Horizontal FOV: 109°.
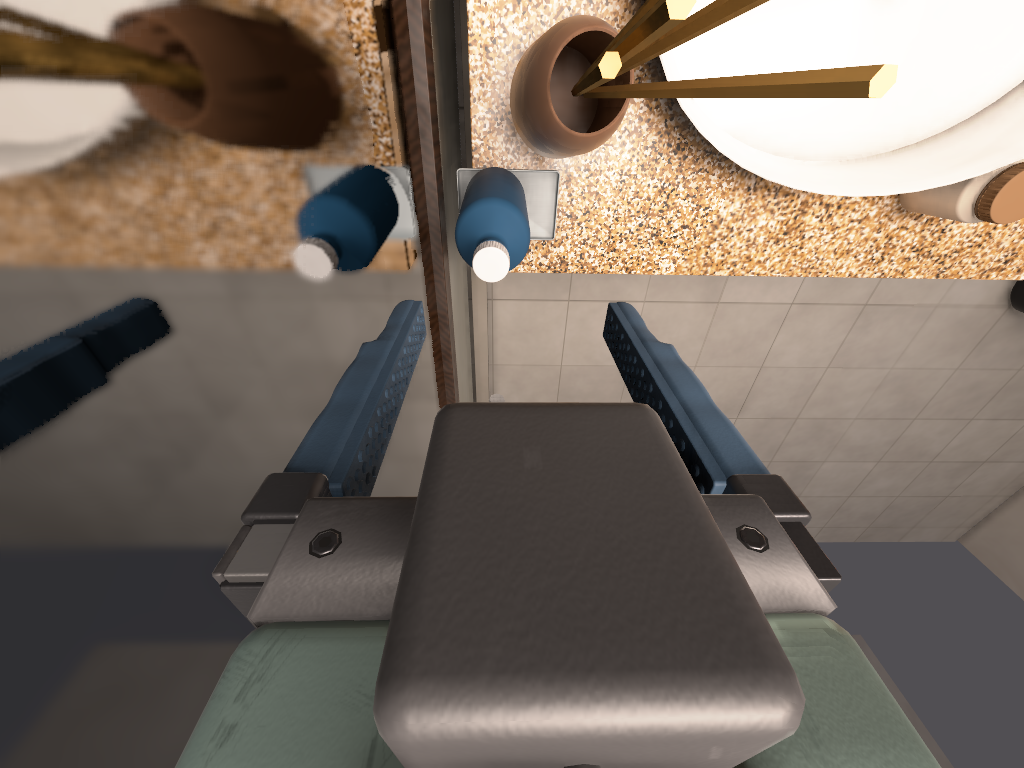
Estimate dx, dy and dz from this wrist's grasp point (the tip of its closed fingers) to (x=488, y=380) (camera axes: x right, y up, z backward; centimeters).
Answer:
(-11.1, -1.3, -154.4)

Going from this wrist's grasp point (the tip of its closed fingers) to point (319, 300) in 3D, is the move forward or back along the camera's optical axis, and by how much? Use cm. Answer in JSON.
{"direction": "forward", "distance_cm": 2.8}

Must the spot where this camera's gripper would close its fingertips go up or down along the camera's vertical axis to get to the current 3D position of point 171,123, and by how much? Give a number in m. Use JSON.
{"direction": "up", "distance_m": 0.046}

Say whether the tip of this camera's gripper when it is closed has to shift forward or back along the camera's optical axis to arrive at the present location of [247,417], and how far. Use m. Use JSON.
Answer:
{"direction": "back", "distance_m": 0.027}

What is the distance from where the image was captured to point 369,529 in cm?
5.9

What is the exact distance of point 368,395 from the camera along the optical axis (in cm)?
10.4

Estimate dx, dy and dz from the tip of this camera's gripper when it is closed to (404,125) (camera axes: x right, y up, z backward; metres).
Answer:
(-0.106, 0.221, -0.191)

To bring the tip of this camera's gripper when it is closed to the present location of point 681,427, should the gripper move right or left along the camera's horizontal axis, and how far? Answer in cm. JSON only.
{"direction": "right", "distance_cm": 4.3}

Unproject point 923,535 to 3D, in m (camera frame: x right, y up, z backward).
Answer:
(2.896, -1.066, -2.590)

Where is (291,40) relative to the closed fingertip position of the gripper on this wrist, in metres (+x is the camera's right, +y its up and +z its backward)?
(-0.101, 0.126, 0.000)

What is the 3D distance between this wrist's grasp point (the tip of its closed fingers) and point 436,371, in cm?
39.1

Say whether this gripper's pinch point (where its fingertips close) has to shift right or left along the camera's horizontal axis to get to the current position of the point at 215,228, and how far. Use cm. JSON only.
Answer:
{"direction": "left", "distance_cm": 10.1}

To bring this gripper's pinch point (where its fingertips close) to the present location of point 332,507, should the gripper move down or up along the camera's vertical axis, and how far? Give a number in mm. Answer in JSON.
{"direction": "down", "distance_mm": 50}

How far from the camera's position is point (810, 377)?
179.3 centimetres

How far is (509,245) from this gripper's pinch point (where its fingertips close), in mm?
245

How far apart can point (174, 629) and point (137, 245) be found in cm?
11.0

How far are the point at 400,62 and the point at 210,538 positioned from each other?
41.3 centimetres

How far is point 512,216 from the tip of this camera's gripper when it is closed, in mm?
258

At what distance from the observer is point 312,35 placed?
18.5 centimetres

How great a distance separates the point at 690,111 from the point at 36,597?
0.56 meters
